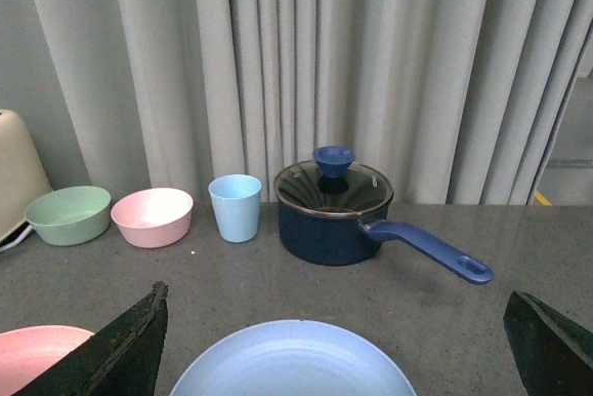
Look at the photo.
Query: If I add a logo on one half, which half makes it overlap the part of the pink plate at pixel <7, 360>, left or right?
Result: Left
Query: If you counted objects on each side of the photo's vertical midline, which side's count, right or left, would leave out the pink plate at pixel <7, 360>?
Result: Right
